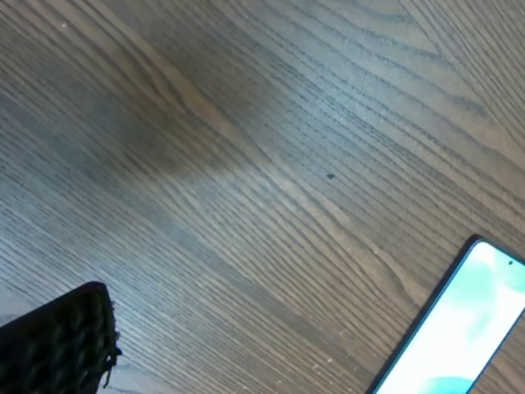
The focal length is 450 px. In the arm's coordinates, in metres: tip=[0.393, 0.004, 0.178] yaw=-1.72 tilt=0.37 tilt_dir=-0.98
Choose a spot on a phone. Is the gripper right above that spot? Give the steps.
Phone: at (460, 327)
Going straight down, the gripper lands at: (245, 143)
Gap right in the picture ~ 0.157 m
Gap up in the picture ~ -0.149 m
Picture right, in the arm's axes = (cos(yaw), sin(yaw)) = (cos(-1.72), sin(-1.72)) = (-0.149, -0.989)
Picture up, in the arm's axes = (-sin(yaw), cos(yaw)) = (0.989, -0.149)
Move = gap right * picture right + gap up * picture up = 0.157 * (-0.149, -0.989) + (-0.149) * (0.989, -0.149) = (-0.171, -0.133) m
Target = tip + move = (0.393, 0.004) + (-0.171, -0.133) = (0.222, -0.129) m
Distance to move = sqrt((-0.171)**2 + (-0.133)**2) = 0.217 m
Lined up (within 0.02 m)? 0.217 >= 0.02, so no
